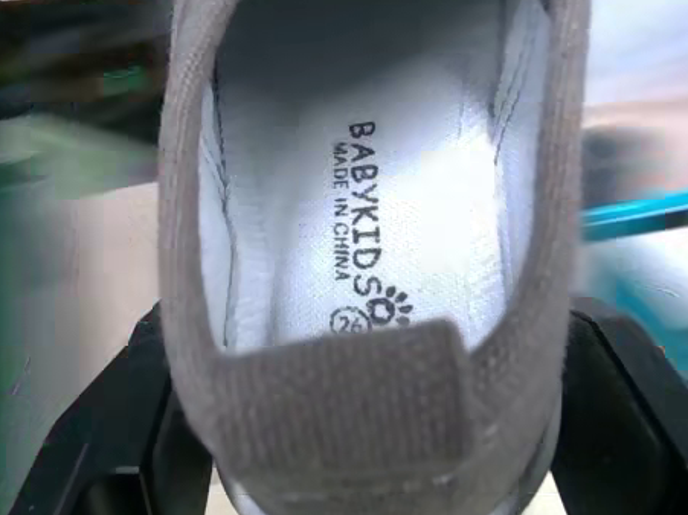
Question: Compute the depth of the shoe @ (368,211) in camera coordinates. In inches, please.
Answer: about 4.1 in

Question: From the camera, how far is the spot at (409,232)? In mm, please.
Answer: about 101 mm

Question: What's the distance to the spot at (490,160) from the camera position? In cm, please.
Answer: about 9.6 cm

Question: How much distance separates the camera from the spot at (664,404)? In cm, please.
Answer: about 6.6 cm

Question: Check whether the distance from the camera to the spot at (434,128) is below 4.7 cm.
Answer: no

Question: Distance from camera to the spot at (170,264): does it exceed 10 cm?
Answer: no

